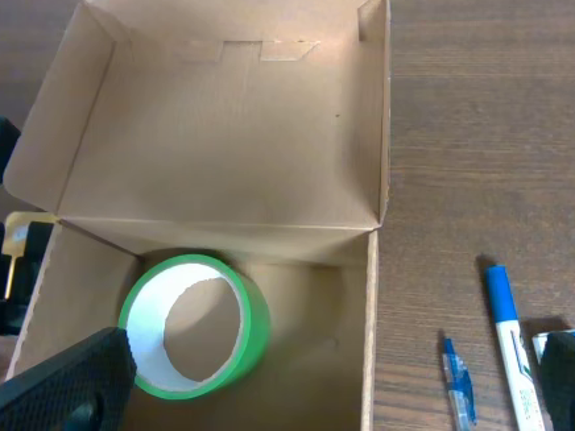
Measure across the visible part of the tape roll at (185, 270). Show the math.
True size: about 8.8 cm
Edges: (176, 258), (214, 389)
Size in the image = sqrt((214 - 176)^2 + (389 - 258)^2) = 136 px
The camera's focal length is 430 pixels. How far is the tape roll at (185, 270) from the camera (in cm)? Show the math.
Depth = focal length * true size / size in the image = 430 * 8.8 / 136 = 27.8 cm
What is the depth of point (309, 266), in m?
0.329
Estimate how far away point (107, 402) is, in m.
0.085
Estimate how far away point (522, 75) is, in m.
0.372
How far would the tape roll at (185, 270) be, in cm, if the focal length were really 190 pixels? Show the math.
Depth = focal length * true size / size in the image = 190 * 8.8 / 136 = 12.3 cm
